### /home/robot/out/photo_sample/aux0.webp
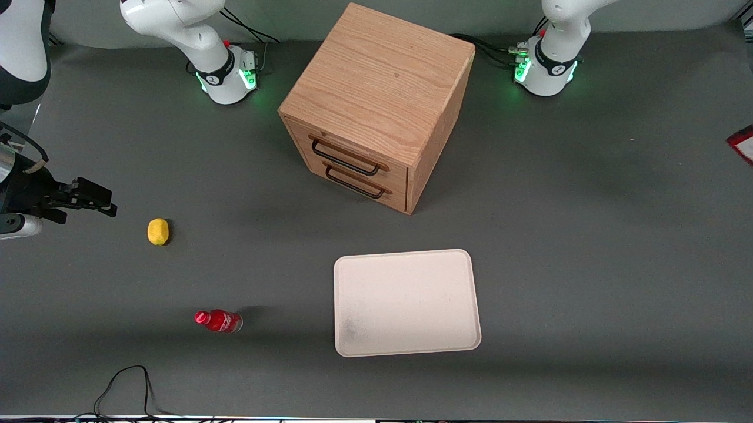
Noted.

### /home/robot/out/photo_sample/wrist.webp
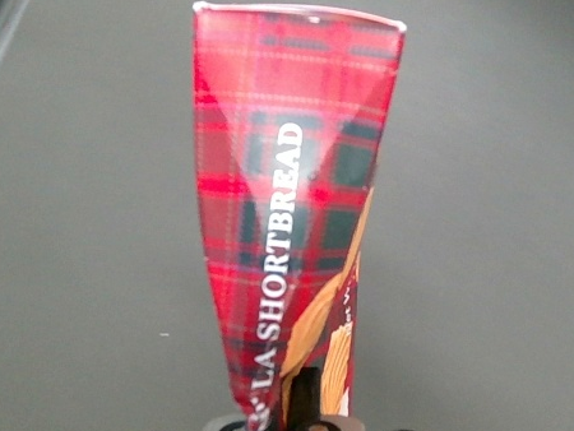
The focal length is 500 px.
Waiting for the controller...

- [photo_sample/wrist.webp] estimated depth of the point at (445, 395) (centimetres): 52.4
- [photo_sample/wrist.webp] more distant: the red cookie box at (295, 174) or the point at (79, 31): point at (79, 31)
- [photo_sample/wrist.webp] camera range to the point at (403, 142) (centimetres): 50.8
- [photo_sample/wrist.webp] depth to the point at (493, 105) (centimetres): 49.2
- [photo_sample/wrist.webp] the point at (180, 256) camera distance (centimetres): 55.2
